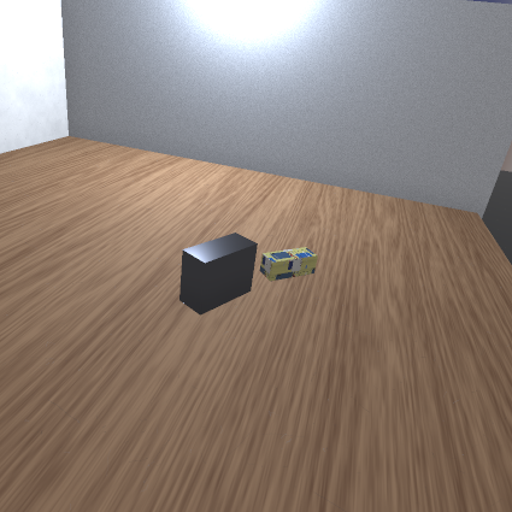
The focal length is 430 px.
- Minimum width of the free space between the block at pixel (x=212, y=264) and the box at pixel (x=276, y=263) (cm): 3.8
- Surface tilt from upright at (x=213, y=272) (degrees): 0
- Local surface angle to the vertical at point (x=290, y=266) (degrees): 1
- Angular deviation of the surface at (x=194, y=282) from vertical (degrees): 0
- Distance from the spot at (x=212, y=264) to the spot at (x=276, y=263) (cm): 12.0
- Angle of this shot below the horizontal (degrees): 27
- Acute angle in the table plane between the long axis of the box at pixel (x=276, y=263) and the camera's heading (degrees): 56
